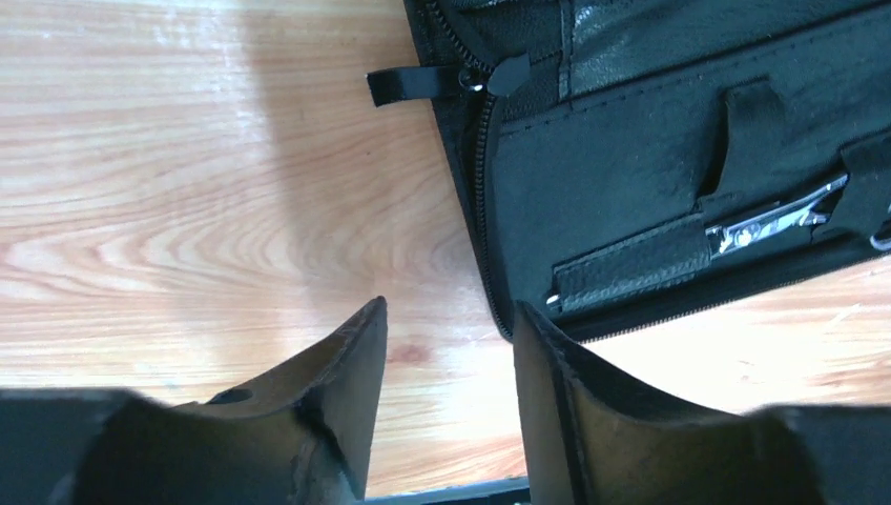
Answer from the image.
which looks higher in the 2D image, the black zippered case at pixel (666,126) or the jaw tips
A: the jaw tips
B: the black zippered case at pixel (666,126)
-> B
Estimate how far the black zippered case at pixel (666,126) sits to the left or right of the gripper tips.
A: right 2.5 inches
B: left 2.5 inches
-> A
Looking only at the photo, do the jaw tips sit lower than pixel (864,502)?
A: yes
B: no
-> B
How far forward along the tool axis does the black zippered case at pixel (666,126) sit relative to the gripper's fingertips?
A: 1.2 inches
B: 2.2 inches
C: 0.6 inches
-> A
